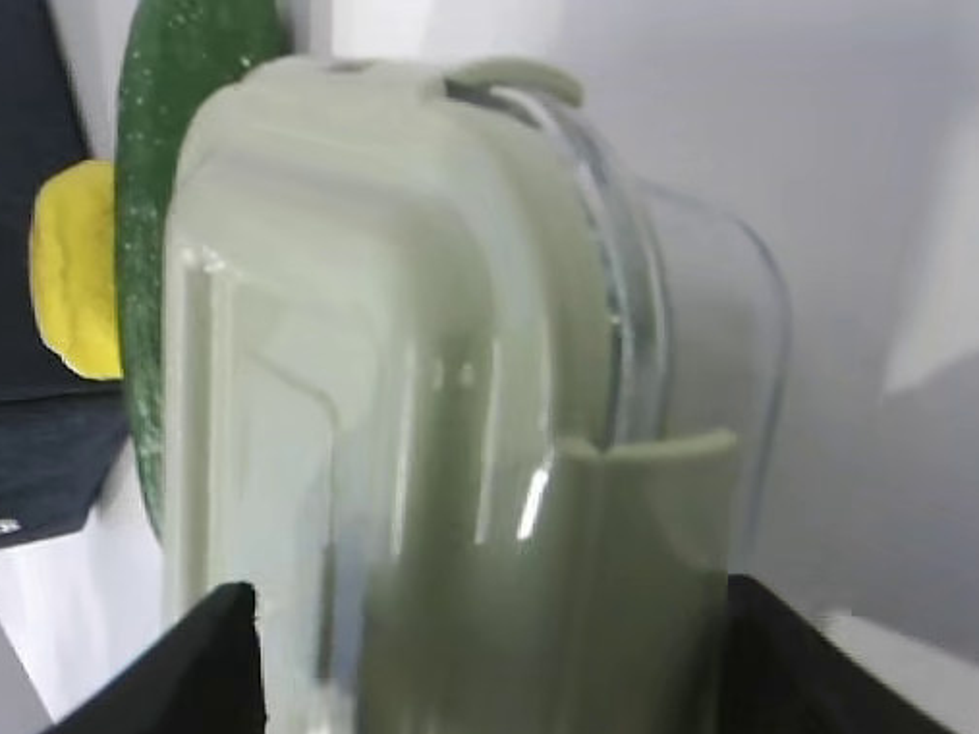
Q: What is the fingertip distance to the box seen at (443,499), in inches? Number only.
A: 1.1
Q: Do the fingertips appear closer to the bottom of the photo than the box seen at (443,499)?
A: yes
